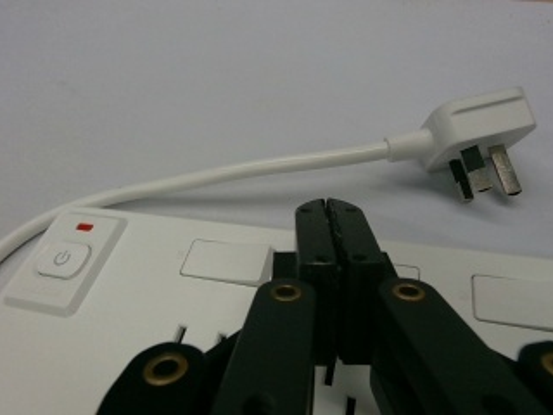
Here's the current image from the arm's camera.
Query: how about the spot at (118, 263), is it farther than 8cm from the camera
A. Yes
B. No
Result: A
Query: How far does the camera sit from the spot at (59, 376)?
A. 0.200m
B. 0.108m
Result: B
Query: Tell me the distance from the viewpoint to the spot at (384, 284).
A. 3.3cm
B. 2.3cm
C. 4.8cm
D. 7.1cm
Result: D
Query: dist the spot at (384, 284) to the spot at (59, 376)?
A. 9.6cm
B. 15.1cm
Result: A
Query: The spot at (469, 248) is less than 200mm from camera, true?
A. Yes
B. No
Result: A
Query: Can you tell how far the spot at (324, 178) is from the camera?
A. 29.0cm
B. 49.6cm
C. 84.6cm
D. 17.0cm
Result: D
